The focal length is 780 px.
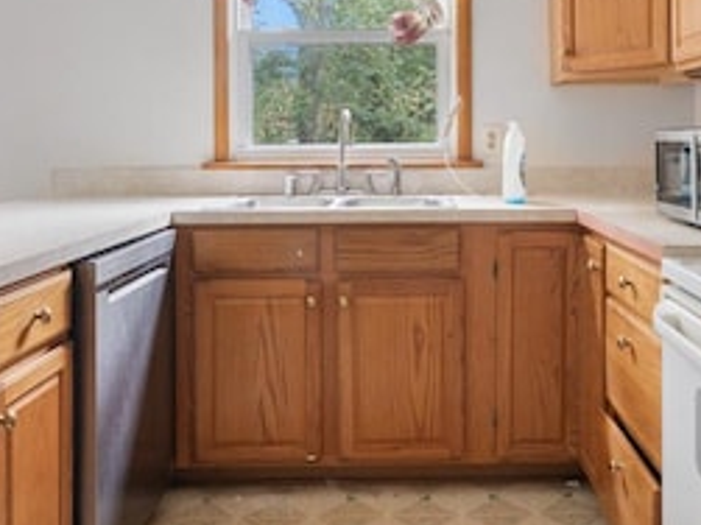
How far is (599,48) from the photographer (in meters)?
2.45

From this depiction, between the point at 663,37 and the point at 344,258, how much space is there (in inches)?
47.6

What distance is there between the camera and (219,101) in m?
2.97

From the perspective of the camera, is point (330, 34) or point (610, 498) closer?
point (610, 498)

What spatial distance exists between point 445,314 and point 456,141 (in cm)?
80

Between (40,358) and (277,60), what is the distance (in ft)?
5.35

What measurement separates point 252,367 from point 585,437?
3.35ft

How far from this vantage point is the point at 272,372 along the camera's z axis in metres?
2.48

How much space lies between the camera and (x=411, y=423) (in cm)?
247

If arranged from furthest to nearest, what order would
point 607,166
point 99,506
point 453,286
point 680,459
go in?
1. point 607,166
2. point 453,286
3. point 99,506
4. point 680,459

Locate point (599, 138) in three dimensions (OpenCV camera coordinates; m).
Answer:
(0.96, -0.48, 2.85)

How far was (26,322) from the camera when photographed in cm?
164

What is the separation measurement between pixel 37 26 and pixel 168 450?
165 cm

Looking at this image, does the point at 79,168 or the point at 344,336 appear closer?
the point at 344,336

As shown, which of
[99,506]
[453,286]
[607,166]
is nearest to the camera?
[99,506]

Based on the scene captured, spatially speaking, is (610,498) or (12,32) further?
(12,32)

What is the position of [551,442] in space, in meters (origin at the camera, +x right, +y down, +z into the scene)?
(0.63, 0.54, 2.44)

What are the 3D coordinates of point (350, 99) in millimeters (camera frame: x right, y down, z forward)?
(12, -643, 2977)

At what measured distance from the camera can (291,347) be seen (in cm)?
247

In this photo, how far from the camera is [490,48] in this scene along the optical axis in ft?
9.33

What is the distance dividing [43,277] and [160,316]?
2.14 ft

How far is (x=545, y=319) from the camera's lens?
2.38m

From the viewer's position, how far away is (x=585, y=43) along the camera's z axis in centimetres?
248
